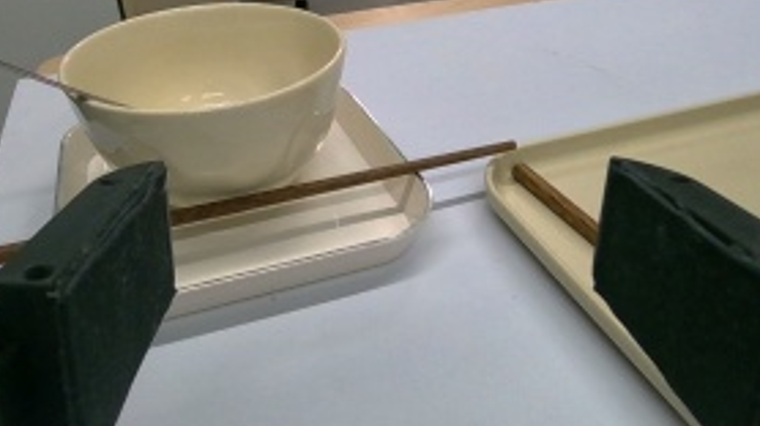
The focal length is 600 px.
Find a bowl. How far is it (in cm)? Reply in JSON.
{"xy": [222, 72], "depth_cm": 31.1}
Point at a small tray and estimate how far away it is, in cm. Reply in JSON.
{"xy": [345, 225], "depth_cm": 25.6}
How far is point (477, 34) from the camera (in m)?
0.44
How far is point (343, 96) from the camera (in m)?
0.33
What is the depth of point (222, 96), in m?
0.31
